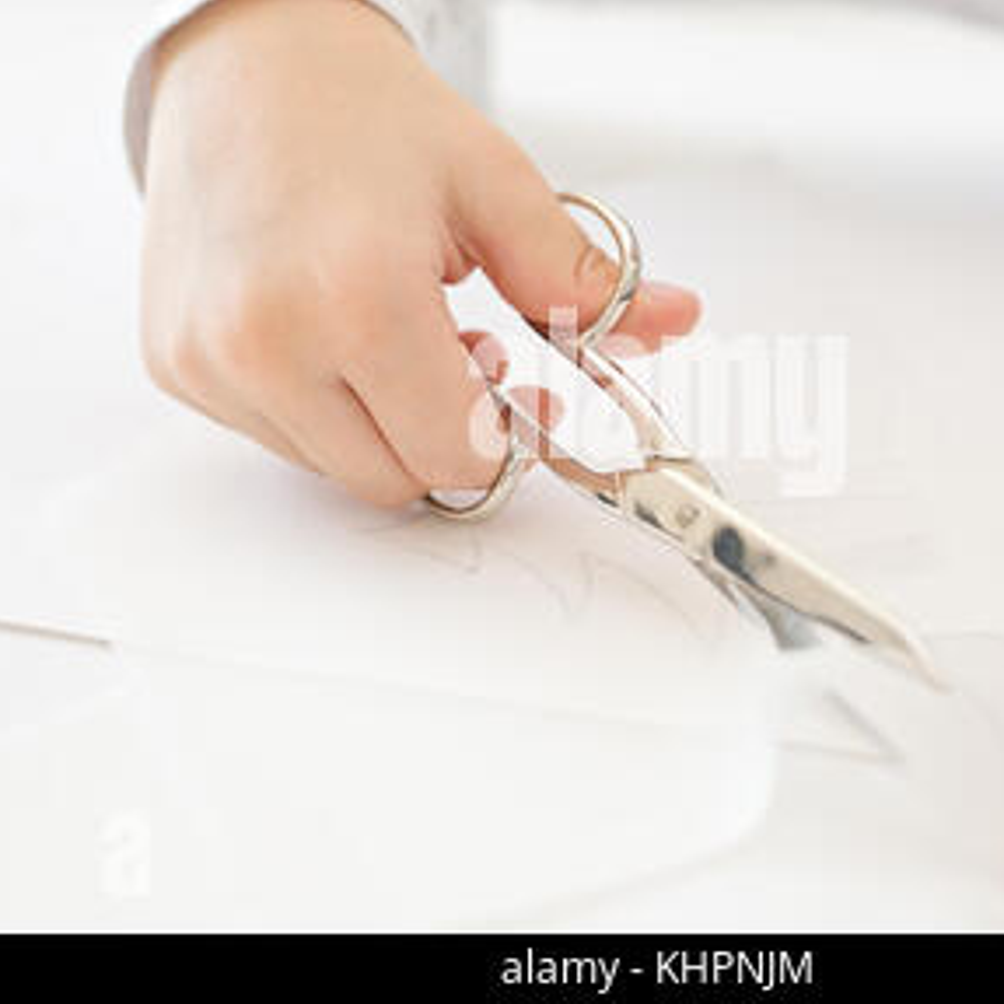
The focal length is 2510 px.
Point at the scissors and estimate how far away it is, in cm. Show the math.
Pixel: (687, 495)
Edge pixels: (536, 330), (939, 687)
Apparent size = √((939 - 536)² + (687 - 330)²) = 538 px
Actual size ≈ 10.5 cm
Depth = focal length × actual size / apparent size = 2510 × 10.5 / 538 = 49.0 cm
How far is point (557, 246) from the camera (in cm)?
52.8
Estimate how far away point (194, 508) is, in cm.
53.5
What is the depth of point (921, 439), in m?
0.57
